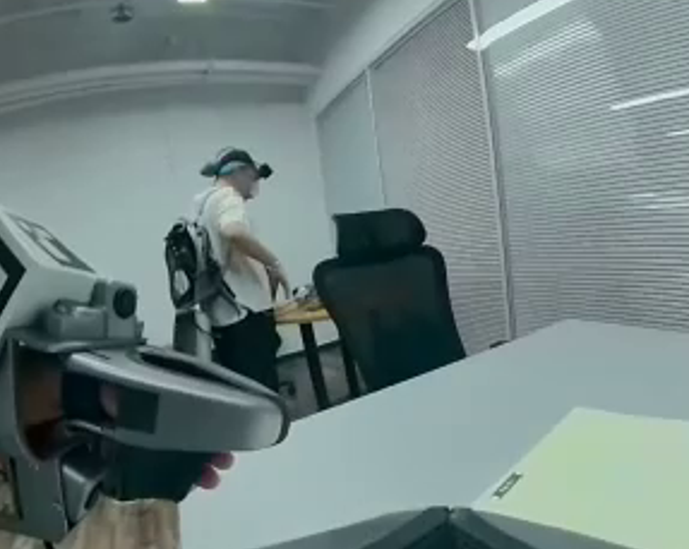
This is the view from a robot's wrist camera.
I'd like to know the distance between the person seen at (x=231, y=274) and point (x=128, y=216). I need it in feet.
6.6 ft.

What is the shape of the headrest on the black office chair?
A rounded rectangle

I'm trying to tell which is farther from the camera, point (x=438, y=128) or point (x=502, y=147).
Point (x=438, y=128).

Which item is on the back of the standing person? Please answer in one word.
Backpack

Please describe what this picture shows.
The picture shows an office room in which a person wearing a white shirt and a backpack stands at a small wooden table behind a black chair, with a pale tabletop and a grey hand-held device in the foreground.

Tell me the depth offset from the spot seen at (x=680, y=480) to the person seen at (x=231, y=274). I need it in feet.
5.0 ft.

For this image, determine the depth of point (x=606, y=255). I need it in feet.
3.8 ft.

